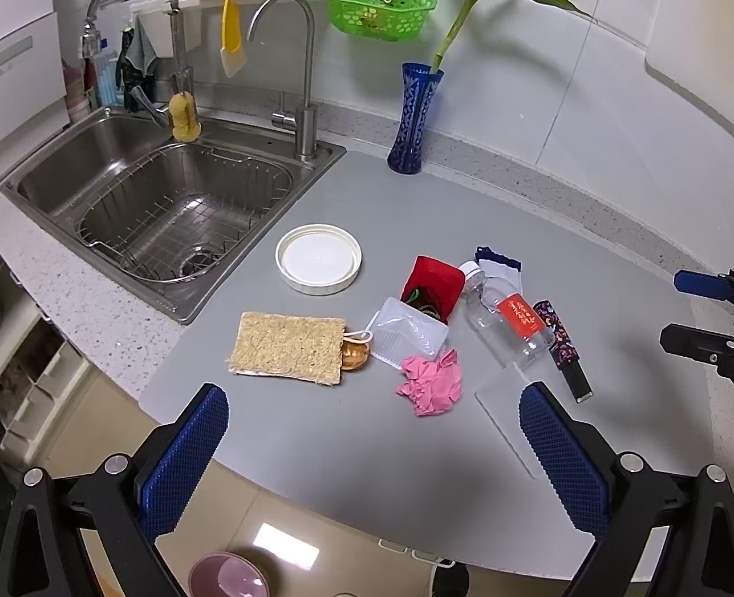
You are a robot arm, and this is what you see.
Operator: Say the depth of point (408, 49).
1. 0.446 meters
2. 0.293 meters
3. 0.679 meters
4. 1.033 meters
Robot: 1
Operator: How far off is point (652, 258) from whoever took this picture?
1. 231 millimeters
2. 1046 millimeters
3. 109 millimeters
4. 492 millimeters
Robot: 4
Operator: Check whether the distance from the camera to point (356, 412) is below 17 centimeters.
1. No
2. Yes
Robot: 1
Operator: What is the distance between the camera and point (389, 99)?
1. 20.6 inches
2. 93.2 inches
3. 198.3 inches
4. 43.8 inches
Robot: 1
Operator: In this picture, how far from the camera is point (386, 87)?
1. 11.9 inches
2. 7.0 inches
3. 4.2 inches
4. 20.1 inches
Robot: 4
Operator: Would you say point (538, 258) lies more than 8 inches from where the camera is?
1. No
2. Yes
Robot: 2
